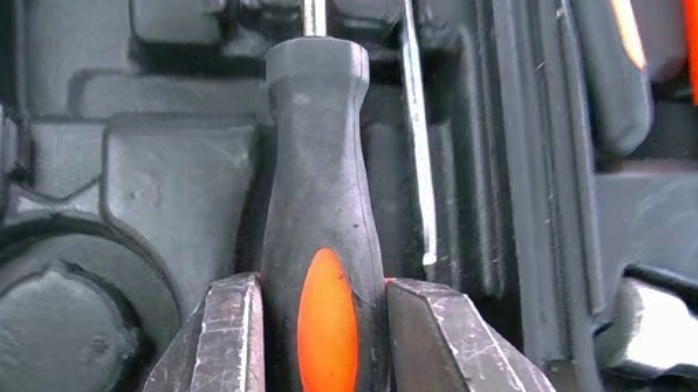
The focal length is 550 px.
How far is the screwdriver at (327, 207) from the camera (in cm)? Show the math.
Actual size: about 1.8 cm
Edges: (270, 210), (371, 205)
Apparent size = sqrt((371 - 270)^2 + (210 - 205)^2) = 101 px
Distance = focal length * actual size / apparent size = 550 * 1.8 / 101 = 9.8 cm
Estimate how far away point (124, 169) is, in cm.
11.3
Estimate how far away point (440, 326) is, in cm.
7.3
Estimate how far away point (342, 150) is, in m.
0.095
